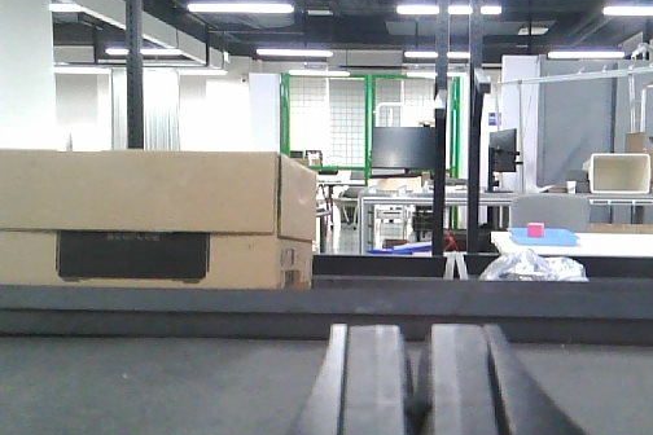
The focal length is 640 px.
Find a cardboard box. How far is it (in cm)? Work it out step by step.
Location: (108, 219)
Endpoints: (155, 287), (158, 152)
Span in the image = √((158 - 155)² + (287 - 152)²) = 135 px
Actual span ≈ 20.8 cm
Distance from the camera = focal length × actual span / span in the image = 640 × 20.8 / 135 = 98.6 cm
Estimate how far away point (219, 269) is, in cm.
99.5
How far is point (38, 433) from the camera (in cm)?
61.8
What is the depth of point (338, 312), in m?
0.965
